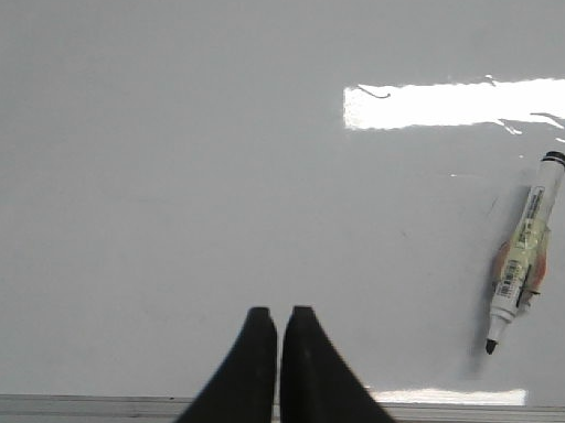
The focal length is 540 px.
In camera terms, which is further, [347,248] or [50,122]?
[50,122]

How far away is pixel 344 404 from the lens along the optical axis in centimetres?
7.8

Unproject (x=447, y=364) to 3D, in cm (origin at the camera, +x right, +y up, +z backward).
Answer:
(9.8, -9.1, -32.9)

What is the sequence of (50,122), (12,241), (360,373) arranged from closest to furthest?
(360,373) < (12,241) < (50,122)

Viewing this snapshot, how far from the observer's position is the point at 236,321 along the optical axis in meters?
0.34

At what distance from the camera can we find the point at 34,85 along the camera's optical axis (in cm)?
39.6

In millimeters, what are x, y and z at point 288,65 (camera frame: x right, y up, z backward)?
(5, 109, -403)

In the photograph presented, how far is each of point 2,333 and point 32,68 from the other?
0.19m

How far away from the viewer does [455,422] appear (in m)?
0.32

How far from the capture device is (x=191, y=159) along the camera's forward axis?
37.5cm

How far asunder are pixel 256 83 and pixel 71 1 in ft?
0.54

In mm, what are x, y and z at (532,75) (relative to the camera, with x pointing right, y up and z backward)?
(183, 100, -400)

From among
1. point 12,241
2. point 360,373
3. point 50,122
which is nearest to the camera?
point 360,373

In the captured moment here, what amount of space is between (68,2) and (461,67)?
30.6cm

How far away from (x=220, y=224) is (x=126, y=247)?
0.203ft

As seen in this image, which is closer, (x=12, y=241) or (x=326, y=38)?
(x=12, y=241)

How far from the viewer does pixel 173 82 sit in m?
0.40

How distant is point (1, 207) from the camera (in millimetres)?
363

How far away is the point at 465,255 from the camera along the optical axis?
352 millimetres

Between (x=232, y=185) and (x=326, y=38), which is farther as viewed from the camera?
(x=326, y=38)

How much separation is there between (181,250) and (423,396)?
171 mm

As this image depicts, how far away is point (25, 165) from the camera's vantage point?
1.226 ft

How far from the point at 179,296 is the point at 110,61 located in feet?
0.62
